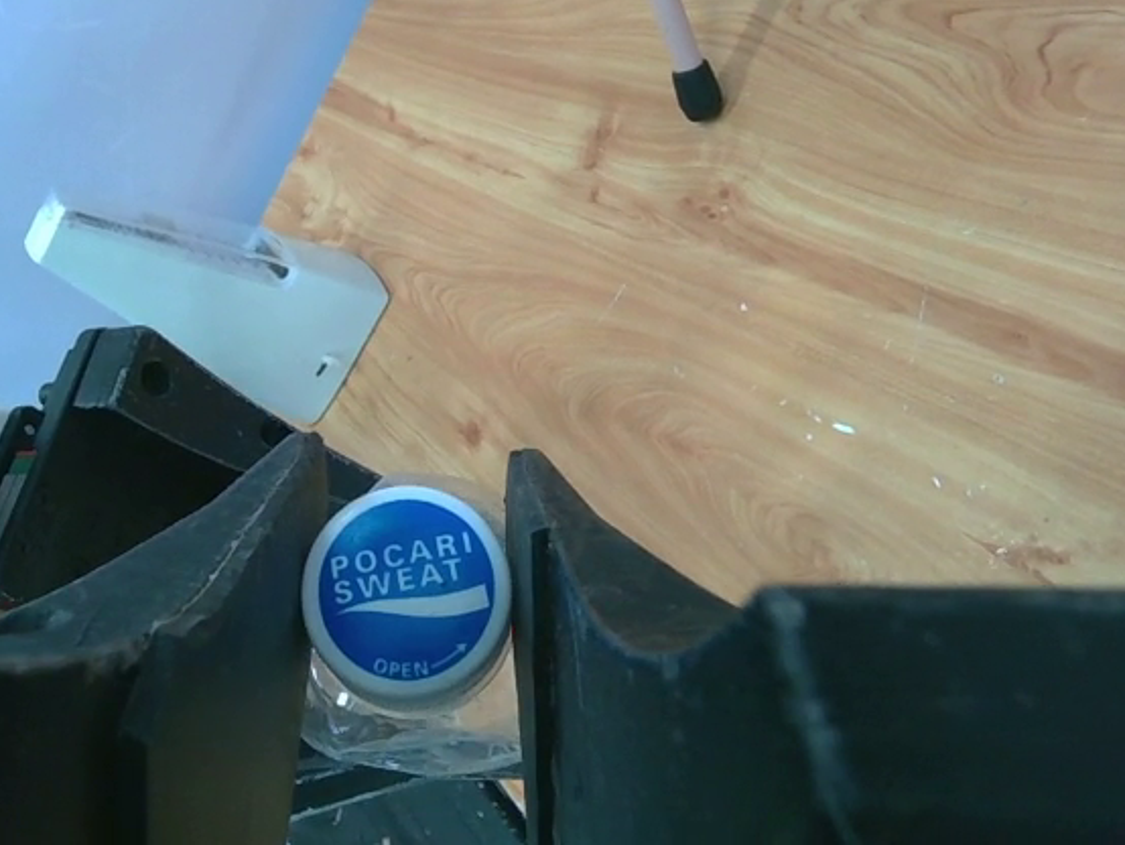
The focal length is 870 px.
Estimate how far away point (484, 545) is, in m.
0.118
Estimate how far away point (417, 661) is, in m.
0.112
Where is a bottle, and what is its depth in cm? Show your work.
Location: (407, 586)
Opposite edges: (307, 629), (508, 626)
Size in the image = √((508 - 307)² + (629 - 626)²) = 201 px
Real size ≈ 2.7 cm
Distance = focal length × real size / size in the image = 870 × 2.7 / 201 = 11.7 cm
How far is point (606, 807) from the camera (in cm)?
6.3
